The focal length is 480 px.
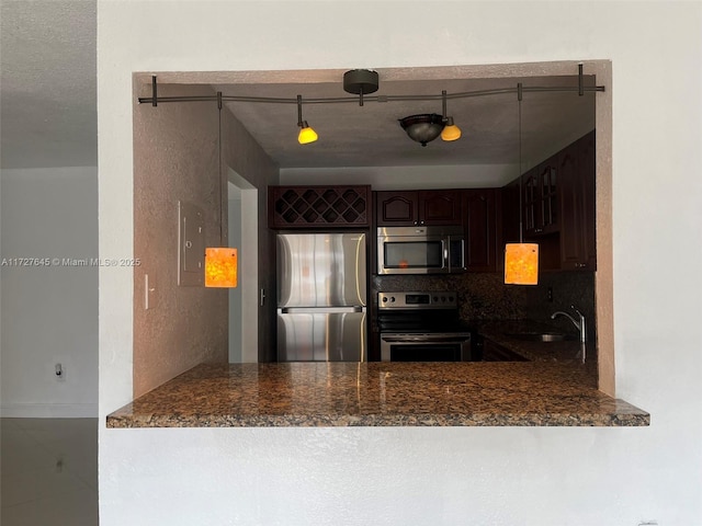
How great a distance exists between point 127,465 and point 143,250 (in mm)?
716

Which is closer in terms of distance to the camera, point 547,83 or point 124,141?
point 124,141

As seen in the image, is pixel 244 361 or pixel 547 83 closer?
pixel 547 83

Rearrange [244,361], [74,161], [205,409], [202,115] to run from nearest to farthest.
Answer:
[205,409]
[202,115]
[244,361]
[74,161]

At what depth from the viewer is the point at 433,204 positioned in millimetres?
4207

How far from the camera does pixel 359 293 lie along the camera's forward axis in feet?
12.8

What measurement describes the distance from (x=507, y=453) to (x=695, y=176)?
3.48ft

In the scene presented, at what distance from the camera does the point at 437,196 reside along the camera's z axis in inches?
166

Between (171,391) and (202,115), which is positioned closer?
(171,391)

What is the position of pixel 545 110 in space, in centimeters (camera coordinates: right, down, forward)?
(116, -91, 288)

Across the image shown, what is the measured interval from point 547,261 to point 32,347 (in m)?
4.58

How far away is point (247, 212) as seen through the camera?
11.9ft

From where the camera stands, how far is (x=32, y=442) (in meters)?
3.93

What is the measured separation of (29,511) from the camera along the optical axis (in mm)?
2836

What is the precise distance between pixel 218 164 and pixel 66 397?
3.25 metres

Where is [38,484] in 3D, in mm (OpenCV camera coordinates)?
(-2047, 1457, 3170)

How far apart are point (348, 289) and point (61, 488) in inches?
92.4

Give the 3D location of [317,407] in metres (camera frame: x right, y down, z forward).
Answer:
(-0.10, 0.44, 1.48)

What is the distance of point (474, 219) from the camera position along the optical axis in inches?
165

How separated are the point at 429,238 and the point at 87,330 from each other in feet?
10.7

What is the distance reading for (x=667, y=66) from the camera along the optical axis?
153 centimetres

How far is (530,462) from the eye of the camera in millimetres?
1563

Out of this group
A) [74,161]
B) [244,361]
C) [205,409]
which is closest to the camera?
[205,409]
